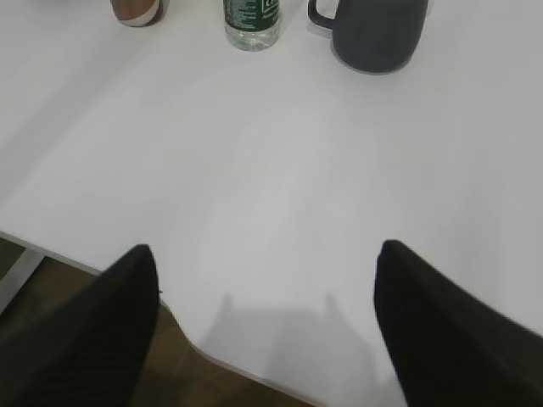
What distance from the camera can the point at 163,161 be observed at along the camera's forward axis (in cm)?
36.4

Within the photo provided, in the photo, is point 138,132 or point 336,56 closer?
point 138,132

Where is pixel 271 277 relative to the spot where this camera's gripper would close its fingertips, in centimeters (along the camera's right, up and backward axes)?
(-0.1, -4.0, -18.3)

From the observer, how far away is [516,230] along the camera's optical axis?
0.328 metres

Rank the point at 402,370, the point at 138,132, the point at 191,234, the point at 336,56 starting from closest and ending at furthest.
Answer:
the point at 402,370
the point at 191,234
the point at 138,132
the point at 336,56

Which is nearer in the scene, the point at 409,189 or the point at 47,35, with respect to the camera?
the point at 409,189

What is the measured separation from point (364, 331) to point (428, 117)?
0.216 meters

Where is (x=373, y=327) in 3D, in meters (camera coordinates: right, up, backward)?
(0.068, -0.095, -0.285)

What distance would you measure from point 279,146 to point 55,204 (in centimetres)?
19.2

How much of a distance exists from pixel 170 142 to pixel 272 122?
96mm

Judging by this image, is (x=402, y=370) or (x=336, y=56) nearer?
(x=402, y=370)

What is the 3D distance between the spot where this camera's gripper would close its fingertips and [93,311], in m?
0.051

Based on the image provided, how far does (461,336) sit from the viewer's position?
0.074 m

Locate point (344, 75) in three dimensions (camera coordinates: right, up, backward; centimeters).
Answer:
(7.2, 11.5, -42.8)

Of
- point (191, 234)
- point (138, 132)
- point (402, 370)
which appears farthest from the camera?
point (138, 132)

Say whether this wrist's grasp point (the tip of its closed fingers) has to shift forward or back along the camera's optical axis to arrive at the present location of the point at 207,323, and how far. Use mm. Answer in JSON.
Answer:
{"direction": "forward", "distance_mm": 164}

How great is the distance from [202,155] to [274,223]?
0.093 m

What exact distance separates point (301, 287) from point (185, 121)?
0.626ft

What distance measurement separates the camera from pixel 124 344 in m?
0.096

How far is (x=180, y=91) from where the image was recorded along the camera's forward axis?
41.3 centimetres

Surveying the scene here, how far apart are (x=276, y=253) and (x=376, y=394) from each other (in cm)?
11.4

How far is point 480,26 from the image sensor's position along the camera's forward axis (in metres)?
0.477

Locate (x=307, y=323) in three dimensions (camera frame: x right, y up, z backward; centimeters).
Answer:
(2.3, -9.3, -28.6)

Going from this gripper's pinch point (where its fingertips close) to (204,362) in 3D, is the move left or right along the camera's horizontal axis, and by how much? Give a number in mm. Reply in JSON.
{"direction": "left", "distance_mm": 44}

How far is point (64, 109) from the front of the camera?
1.304ft

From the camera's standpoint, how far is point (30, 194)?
34.4 cm

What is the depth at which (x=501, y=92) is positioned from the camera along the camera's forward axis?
0.415 meters
